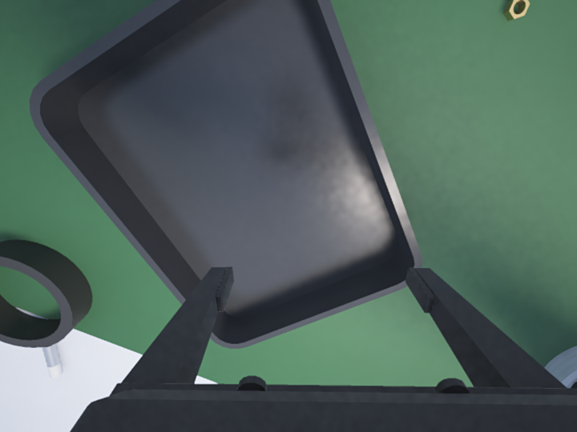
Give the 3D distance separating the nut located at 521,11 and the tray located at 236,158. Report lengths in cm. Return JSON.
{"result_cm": 19.0}
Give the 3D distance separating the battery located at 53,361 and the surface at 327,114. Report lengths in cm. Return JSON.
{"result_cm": 34.1}
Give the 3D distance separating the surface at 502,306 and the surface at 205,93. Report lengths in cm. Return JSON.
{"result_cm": 30.3}
